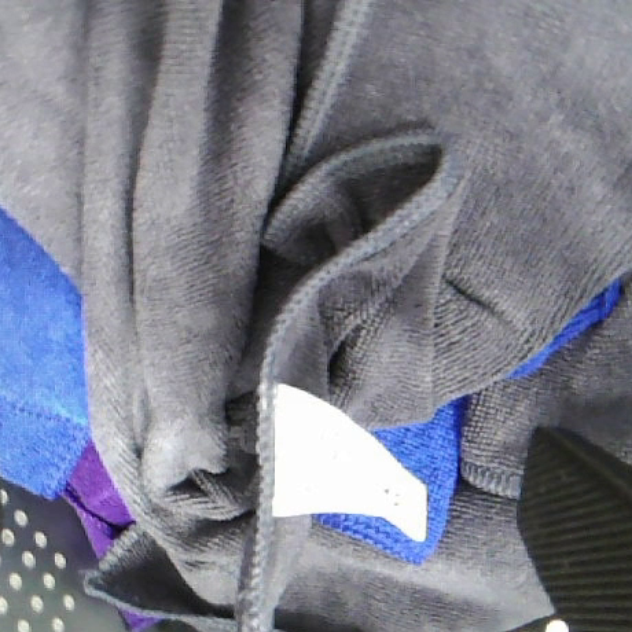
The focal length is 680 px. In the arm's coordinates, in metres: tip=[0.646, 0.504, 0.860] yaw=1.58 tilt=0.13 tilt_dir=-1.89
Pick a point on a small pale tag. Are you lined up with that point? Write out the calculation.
Small pale tag: pixel (335, 467)
Spot straight below the gripper: (269, 431)
Gap right in the picture ≈ 0.013 m
Gap up in the picture ≈ -0.008 m
Picture right, in the arm's axes = (cos(yaw), sin(yaw)) = (cos(1.58), sin(1.58)) = (-0.009, 1.000)
Picture up, in the arm's axes = (-sin(yaw), cos(yaw)) = (-1.000, -0.009)
Move = gap right · picture right + gap up · picture up = 0.013 · (-0.009, 1.000) + (-0.008) · (-1.000, -0.009) = (0.008, 0.013) m
Goal = tip + move = (0.646, 0.504) + (0.008, 0.013) = (0.654, 0.517) m
Distance to move = √(0.008² + 0.013²) = 0.015 m
Lined up (within 0.02 m)? 0.015 < 0.02, so yes
